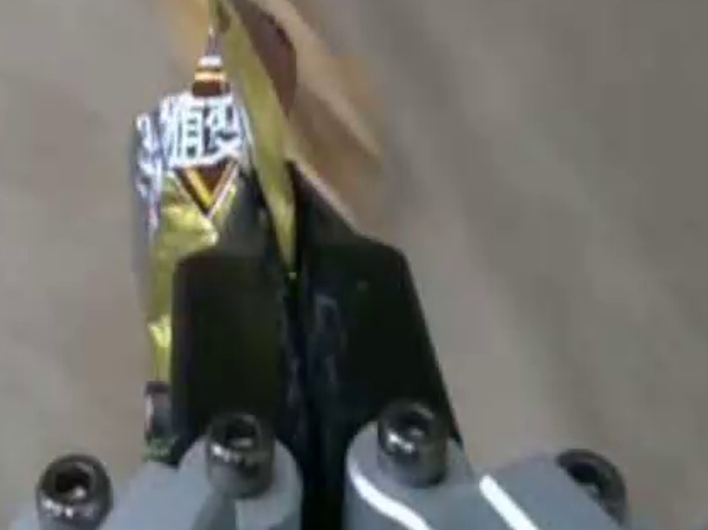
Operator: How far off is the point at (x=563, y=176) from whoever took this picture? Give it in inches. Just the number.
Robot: 15.4
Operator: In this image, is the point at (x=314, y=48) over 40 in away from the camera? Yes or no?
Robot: No.
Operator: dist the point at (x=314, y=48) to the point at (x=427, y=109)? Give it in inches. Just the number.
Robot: 2.4
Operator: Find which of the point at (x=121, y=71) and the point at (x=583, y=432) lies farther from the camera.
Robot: point at (x=121, y=71)
